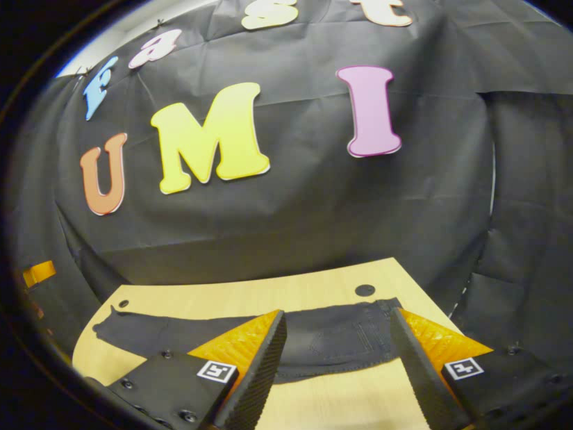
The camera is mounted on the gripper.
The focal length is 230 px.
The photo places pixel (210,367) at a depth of sixty-eight millimetres.
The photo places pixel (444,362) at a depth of fifty-seven millimetres.
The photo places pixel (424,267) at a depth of six hundred thirty-two millimetres.
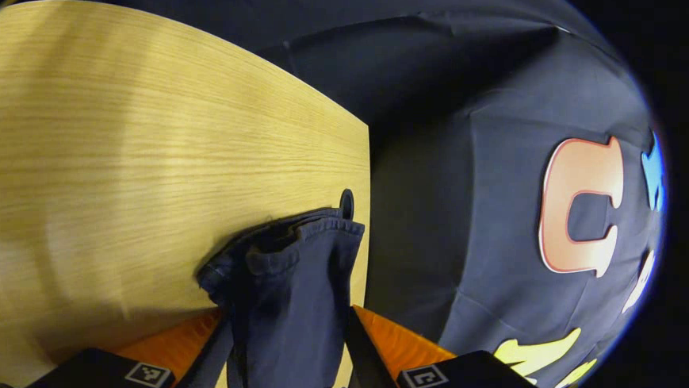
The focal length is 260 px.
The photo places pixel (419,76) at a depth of four hundred sixty-seven millimetres.
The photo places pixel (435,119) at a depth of four hundred sixty-one millimetres.
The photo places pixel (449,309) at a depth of four hundred fifty-two millimetres.
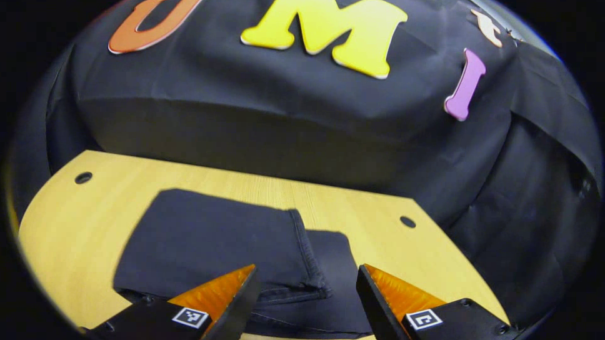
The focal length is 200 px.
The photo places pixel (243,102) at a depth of four hundred eighteen millimetres.
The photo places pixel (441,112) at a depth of four hundred eighty-six millimetres.
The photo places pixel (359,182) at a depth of five hundred eighty millimetres.
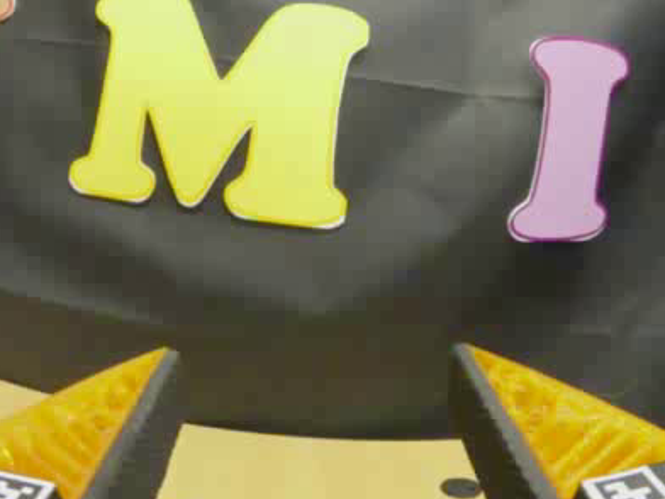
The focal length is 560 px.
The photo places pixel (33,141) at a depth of six hundred eleven millimetres.
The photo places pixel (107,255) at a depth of six hundred forty-six millimetres.
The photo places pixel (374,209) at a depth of six hundred sixty-four millimetres.
